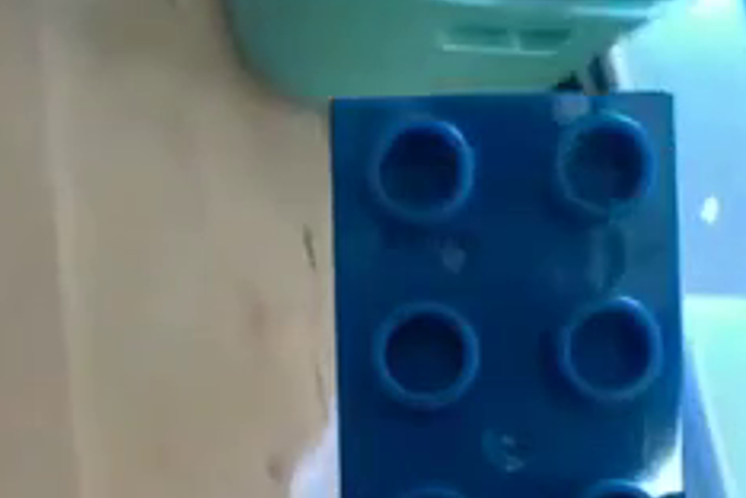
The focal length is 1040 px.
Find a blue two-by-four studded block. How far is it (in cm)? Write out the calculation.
Location: (511, 308)
Endpoints: (342, 447), (677, 439)
Apparent size = √((677 − 342)² + (447 − 439)²) = 335 px
Physical size ≈ 2.9 cm
Depth = focal length × physical size ÷ apparent size = 1040 × 2.9 ÷ 335 = 9.0 cm
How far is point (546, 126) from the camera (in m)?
0.09
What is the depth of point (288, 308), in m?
0.32
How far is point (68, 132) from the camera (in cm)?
29.9
